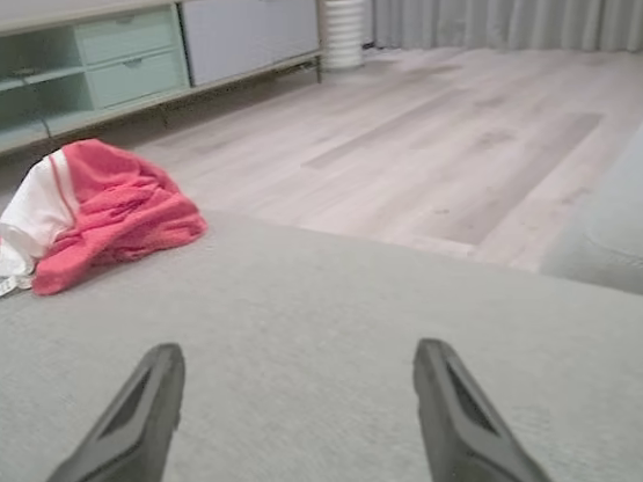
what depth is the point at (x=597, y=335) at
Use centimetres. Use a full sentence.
In camera coordinates, the point at (x=597, y=335) has a depth of 33.0 cm.

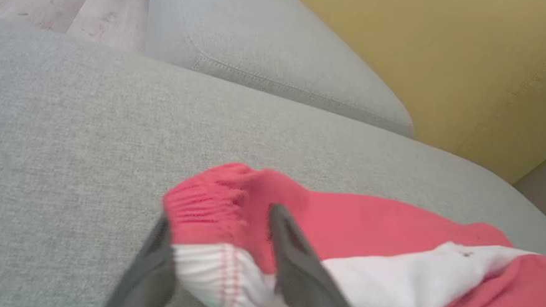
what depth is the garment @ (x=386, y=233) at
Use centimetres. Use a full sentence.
In camera coordinates, the garment @ (x=386, y=233) has a depth of 17.2 cm.

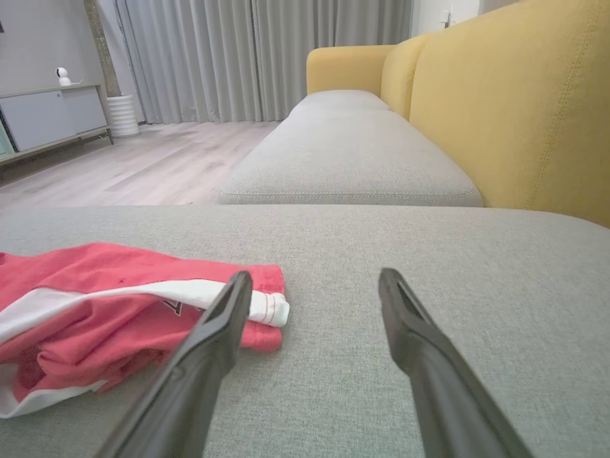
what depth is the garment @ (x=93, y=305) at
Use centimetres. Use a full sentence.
In camera coordinates, the garment @ (x=93, y=305) has a depth of 17.3 cm.

